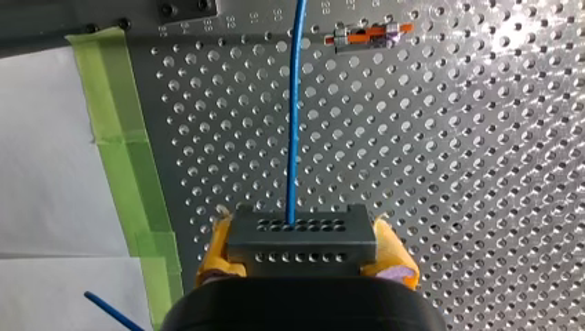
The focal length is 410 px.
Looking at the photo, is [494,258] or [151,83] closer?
[151,83]

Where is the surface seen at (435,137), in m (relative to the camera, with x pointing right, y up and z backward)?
(0.124, 0.035, -0.366)

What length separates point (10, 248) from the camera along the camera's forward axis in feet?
1.451

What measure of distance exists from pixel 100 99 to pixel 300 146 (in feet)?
0.614

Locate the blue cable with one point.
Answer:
[295, 104]

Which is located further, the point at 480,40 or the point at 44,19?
the point at 44,19

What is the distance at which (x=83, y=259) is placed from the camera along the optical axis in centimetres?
43.7

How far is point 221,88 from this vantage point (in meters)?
0.368

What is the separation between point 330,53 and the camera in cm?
35.1

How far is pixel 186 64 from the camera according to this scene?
0.364 m

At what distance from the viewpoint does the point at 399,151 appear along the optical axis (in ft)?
1.220

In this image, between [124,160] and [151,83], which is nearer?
[151,83]

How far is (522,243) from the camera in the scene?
1.284ft

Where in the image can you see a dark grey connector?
(301, 242)

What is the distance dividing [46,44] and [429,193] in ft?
1.215

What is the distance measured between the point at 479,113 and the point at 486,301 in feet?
0.614

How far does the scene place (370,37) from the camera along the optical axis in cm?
19.8

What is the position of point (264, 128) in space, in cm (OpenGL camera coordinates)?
(-2.7, 4.4, -37.6)

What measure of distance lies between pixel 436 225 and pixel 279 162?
6.33 inches
